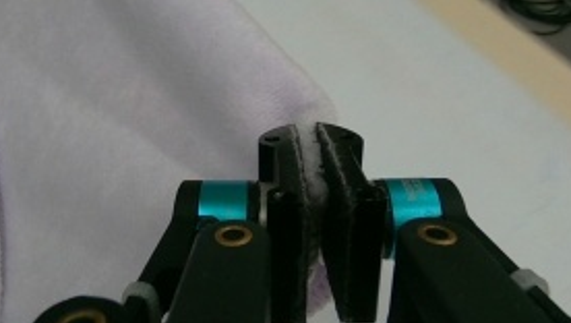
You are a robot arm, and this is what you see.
Operator: Would you say the spot at pixel (385, 185) lies more than 5 cm from where the camera is? Write 1 for yes and 0 for no.
Robot: 1
Operator: the depth at the spot at pixel (458, 17) in centimeters? Number only.
Robot: 36.3
Operator: Which object, the spot at pixel (371, 77) or the spot at pixel (191, 208), has more distance to the camera?
Robot: spot at pixel (371, 77)
Operator: What's the distance from my viewpoint to the spot at pixel (365, 3) in centimeters? Number only.
Robot: 34.8
Operator: How far from the camera would you say the spot at pixel (567, 44) is in centimeters? Number only.
Robot: 128.5
